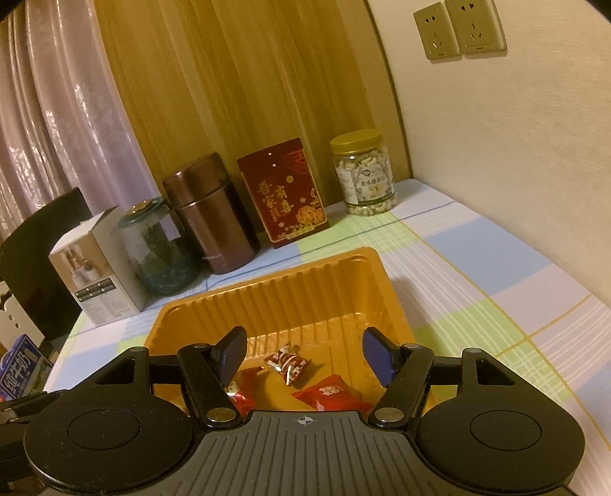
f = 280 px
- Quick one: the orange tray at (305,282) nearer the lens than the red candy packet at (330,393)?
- no
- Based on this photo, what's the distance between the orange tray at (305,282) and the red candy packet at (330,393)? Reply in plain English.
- Just about 12.7 cm.
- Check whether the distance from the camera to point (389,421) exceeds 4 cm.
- yes
